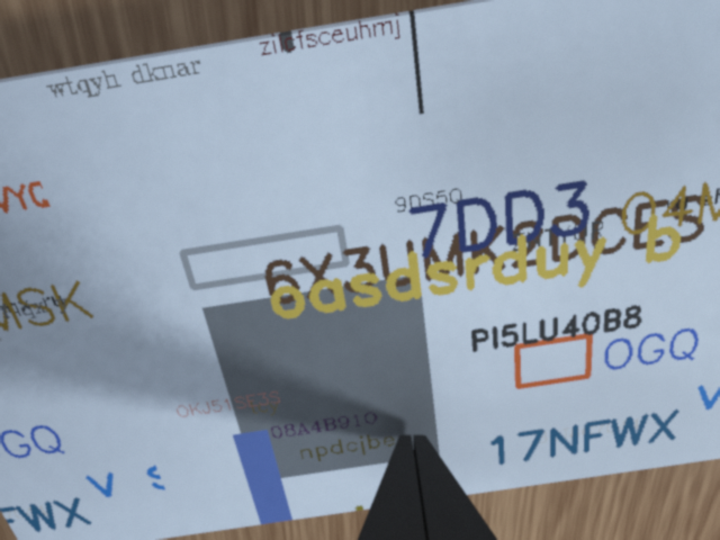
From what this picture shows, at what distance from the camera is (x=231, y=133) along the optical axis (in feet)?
0.312

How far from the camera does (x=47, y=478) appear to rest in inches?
4.96

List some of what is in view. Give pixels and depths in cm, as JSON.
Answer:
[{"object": "box", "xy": [359, 263], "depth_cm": 10.7}]

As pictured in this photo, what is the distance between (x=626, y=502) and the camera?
16.9cm

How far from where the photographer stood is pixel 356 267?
0.350 feet

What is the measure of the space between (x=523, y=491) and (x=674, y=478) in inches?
2.35

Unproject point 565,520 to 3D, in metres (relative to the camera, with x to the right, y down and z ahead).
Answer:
(0.084, 0.102, 0.171)

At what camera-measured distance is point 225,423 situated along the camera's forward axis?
122 mm

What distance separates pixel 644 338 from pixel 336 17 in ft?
0.393

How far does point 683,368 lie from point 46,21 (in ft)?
0.641

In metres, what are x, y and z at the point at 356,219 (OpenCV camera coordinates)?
(-0.001, -0.012, 0.103)

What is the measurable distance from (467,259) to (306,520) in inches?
5.02

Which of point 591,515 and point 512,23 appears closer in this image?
point 512,23

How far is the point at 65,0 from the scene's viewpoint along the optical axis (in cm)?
10.5

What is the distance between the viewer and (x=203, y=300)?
10.8 centimetres

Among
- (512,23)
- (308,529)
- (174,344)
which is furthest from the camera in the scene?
(308,529)

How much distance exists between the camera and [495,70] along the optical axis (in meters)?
0.092

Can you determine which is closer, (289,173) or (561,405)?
(289,173)
